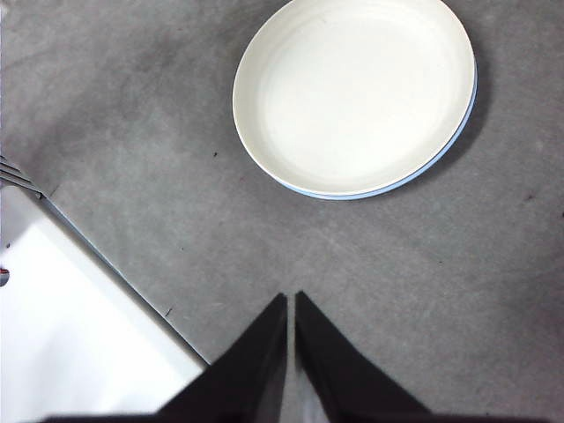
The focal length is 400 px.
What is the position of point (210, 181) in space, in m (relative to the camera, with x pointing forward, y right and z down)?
(0.395, -0.079, -0.028)

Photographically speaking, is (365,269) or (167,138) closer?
(365,269)

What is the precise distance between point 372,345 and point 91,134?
392 mm

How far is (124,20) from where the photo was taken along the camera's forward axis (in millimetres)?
511

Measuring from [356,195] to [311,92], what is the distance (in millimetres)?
119

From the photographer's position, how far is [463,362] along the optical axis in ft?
0.909

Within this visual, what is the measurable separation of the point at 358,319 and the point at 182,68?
33.3cm

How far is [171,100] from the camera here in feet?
1.455

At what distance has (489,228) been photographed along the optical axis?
0.295m

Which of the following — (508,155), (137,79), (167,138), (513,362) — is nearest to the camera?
(513,362)

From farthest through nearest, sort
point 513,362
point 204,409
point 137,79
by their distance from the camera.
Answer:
1. point 137,79
2. point 513,362
3. point 204,409

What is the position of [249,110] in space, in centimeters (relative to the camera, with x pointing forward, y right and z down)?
(37.1, -3.7, -9.3)

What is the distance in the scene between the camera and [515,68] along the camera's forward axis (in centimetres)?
32.5

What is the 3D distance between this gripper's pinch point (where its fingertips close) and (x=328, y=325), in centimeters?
2.6

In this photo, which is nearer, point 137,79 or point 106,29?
point 137,79

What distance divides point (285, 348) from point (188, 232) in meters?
0.293

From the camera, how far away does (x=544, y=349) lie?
0.263 m

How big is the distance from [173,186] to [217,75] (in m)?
0.131

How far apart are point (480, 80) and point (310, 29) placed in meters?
0.163

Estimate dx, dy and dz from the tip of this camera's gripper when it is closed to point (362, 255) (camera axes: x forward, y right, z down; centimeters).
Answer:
(20.0, 5.9, 0.7)

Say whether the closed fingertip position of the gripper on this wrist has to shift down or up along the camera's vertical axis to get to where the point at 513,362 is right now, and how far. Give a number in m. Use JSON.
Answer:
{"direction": "down", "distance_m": 0.073}

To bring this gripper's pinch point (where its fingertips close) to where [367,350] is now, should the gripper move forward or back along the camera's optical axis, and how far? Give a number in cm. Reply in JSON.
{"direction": "forward", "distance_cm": 17.7}

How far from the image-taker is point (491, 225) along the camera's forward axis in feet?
0.968

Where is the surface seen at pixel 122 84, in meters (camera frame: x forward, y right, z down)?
(0.477, -0.199, -0.151)

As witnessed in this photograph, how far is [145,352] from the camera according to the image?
0.361 metres

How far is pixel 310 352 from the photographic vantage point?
0.290ft
